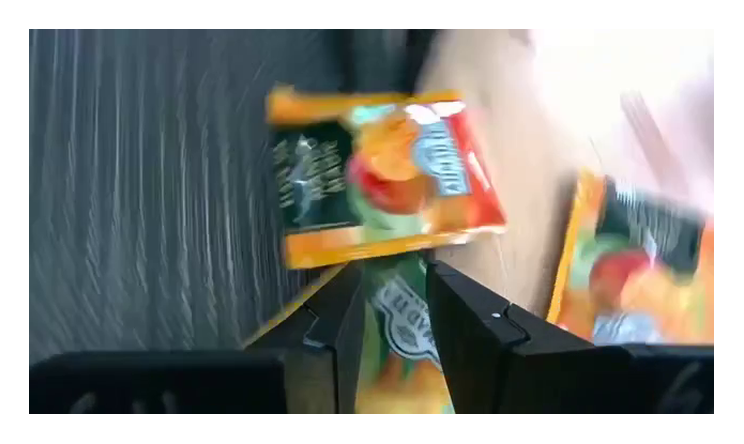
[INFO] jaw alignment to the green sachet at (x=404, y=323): 0.1 centimetres right, 1.6 centimetres down
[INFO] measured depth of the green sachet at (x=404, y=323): 11.3 centimetres
